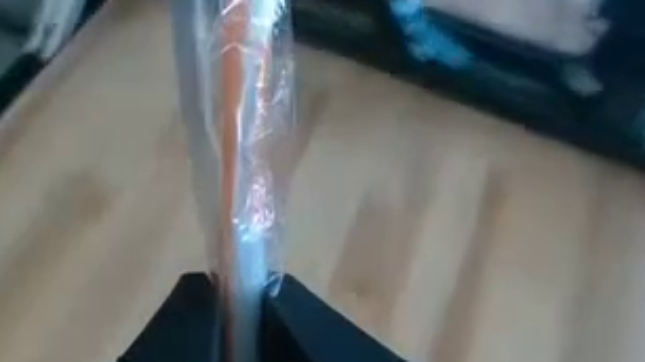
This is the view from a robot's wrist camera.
Question: Say which is more distant from the camera: the spot at (13,26) or the wrapped toothbrush @ (235,161).
Answer: The spot at (13,26).

Question: I want to know how far the spot at (473,19) is from the camera.
Answer: ~49.8 cm.

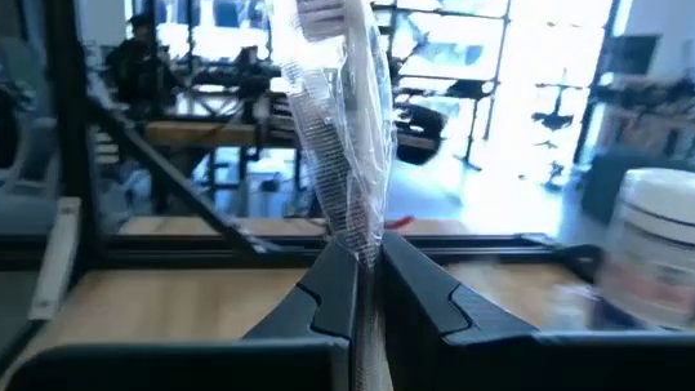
Question: Say which is more distant from the camera: the spot at (178,189) or the spot at (489,245).
Answer: The spot at (489,245).

Question: I want to know how far the spot at (686,272) is from the camera.
Answer: ~41.4 cm.

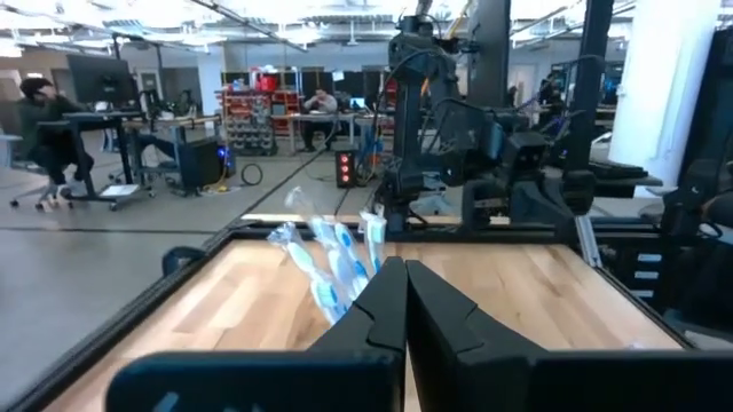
Question: Say which is more distant from the camera: the spot at (672,327) or the spot at (668,215).
Answer: The spot at (668,215).

Question: I want to know how far the spot at (239,367) is from the camera.
Answer: ~3.5 cm.

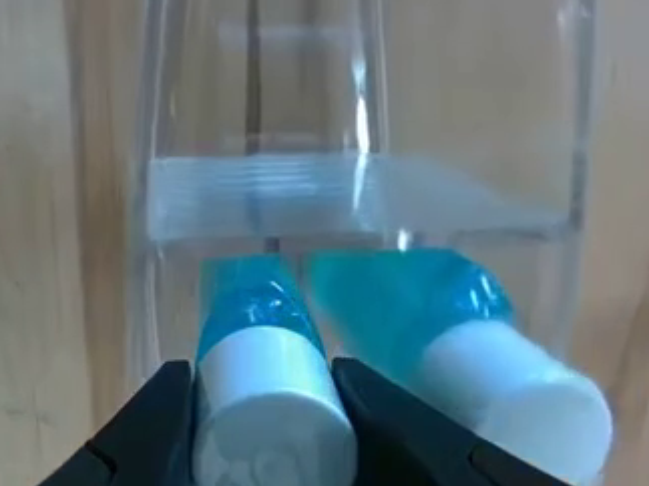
Question: Say which is more distant from the camera: the spot at (209,147) or the spot at (641,252).
Answer: The spot at (641,252).

Question: I want to know how far the toothbrushing station @ (364,189) is from the camera.
Answer: ~16.6 cm.

